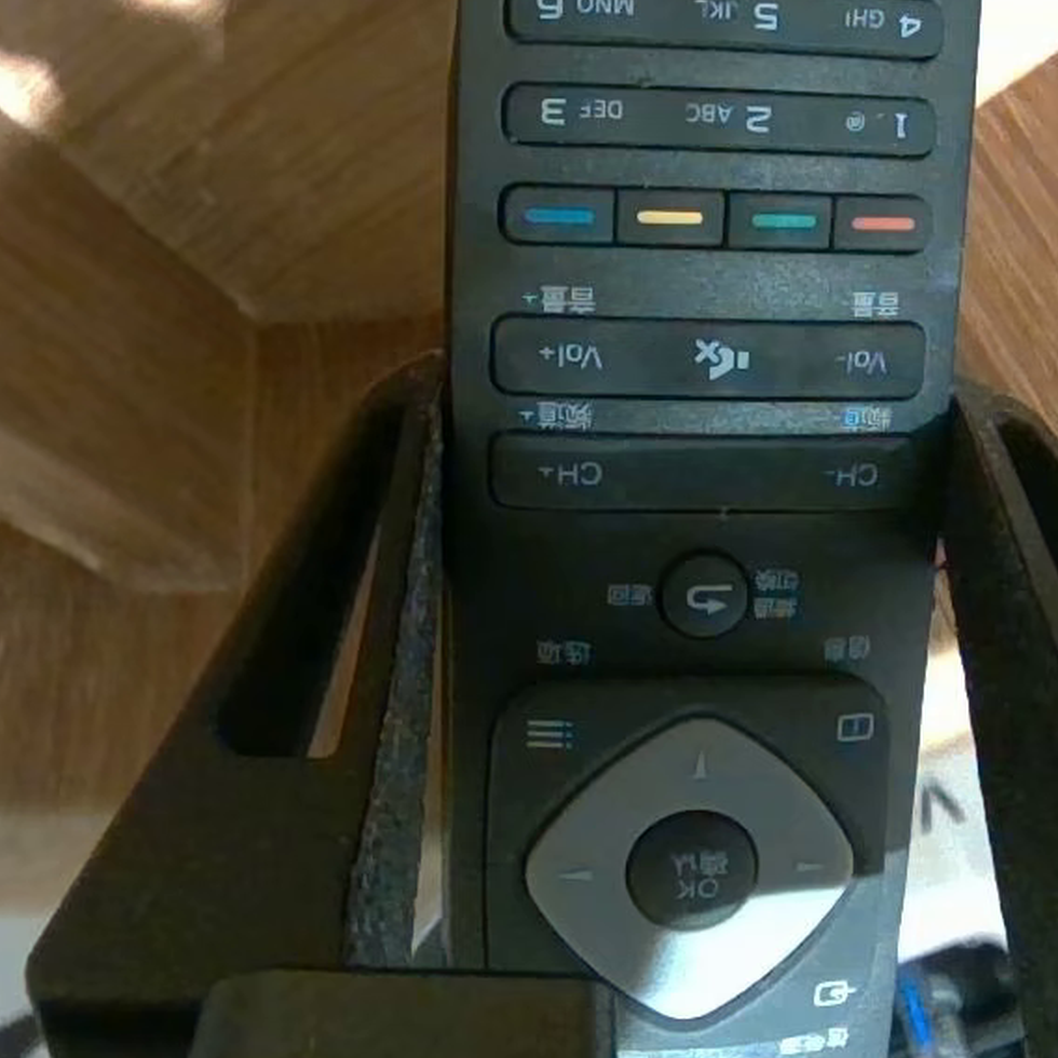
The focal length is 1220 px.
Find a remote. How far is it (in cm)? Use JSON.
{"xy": [719, 131], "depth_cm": 10.1}
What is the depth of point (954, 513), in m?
0.104
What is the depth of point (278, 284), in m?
0.221
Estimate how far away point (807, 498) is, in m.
0.104
